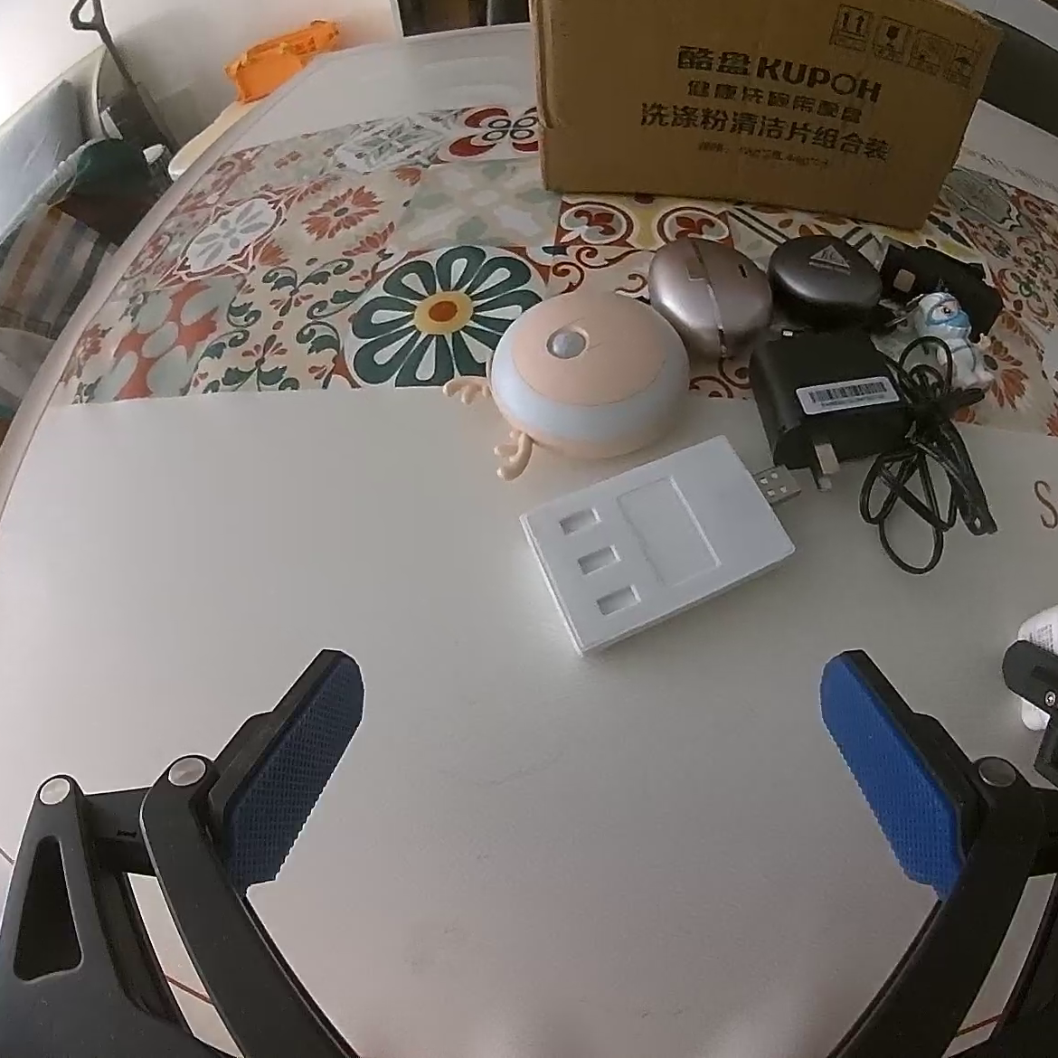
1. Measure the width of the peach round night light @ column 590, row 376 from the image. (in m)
0.067 meters wide.
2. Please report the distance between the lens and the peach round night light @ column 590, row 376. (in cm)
Roughly 17.8 centimeters.
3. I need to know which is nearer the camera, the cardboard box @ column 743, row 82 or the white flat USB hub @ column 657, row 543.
The white flat USB hub is in front.
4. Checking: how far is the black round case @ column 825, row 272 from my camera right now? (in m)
Maybe 0.212 meters.
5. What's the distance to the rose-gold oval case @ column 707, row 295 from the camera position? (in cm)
About 20.2 centimeters.
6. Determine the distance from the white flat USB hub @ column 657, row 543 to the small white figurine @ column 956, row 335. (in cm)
About 17.7 centimeters.
